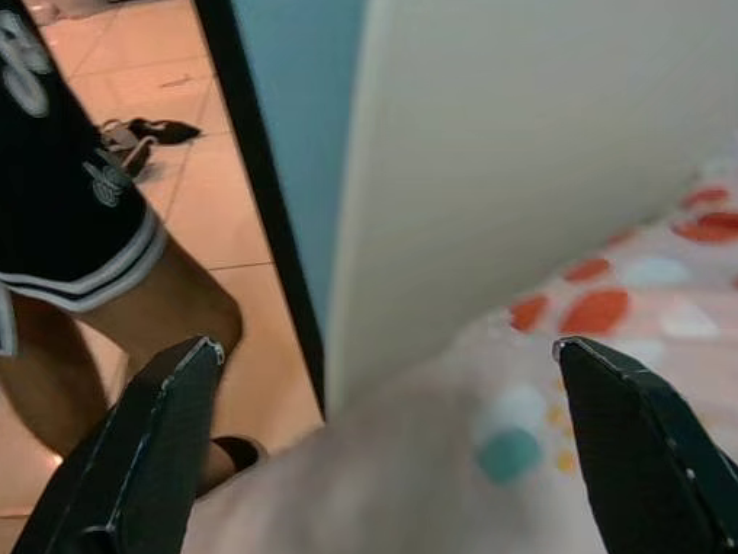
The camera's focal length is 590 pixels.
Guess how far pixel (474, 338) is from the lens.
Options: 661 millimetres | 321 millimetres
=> 321 millimetres
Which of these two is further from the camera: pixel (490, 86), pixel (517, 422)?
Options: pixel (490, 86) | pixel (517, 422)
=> pixel (490, 86)
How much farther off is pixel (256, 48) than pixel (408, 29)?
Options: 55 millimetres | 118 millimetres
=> 55 millimetres
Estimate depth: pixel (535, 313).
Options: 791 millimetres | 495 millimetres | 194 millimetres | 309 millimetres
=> 309 millimetres
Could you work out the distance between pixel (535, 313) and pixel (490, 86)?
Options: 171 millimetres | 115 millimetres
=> 115 millimetres
